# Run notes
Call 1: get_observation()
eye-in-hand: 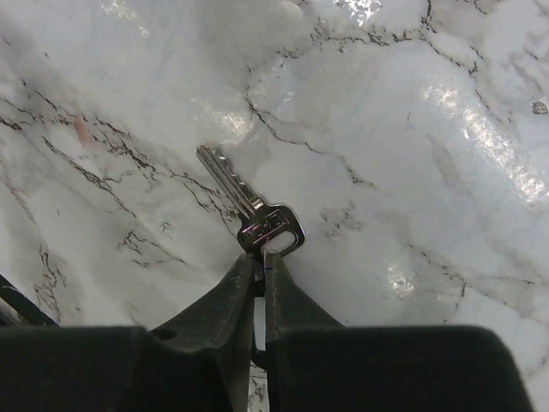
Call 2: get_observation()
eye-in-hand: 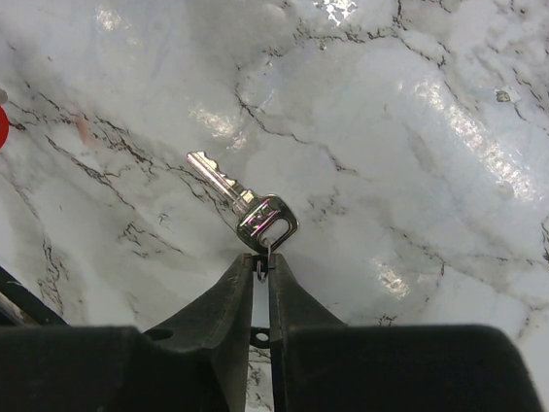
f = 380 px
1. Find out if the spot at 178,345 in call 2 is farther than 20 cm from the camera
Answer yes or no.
No
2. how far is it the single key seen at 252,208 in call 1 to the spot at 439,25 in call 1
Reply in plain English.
Straight-line distance, the single key seen at 252,208 in call 1 to the spot at 439,25 in call 1: 8.7 cm.
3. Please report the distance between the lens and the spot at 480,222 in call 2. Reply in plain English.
Relative to the camera, the spot at 480,222 in call 2 sits at a depth of 14.5 cm.
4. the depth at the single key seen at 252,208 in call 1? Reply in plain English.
From where the picture was taken, the single key seen at 252,208 in call 1 is about 14.6 cm away.
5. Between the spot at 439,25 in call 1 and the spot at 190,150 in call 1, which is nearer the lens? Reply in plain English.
Out of the spot at 190,150 in call 1 and the spot at 439,25 in call 1, closest to the camera is the spot at 439,25 in call 1.
